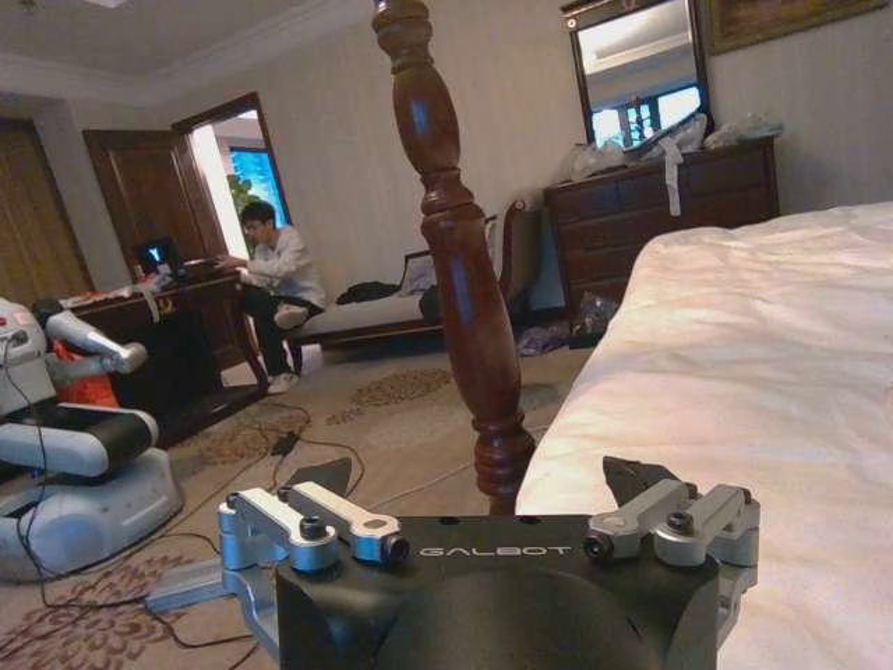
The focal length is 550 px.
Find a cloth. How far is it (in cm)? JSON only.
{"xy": [283, 268], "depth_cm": 348.5}
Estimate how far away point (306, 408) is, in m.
3.007
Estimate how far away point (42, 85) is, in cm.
383.2
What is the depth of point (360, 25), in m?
3.765
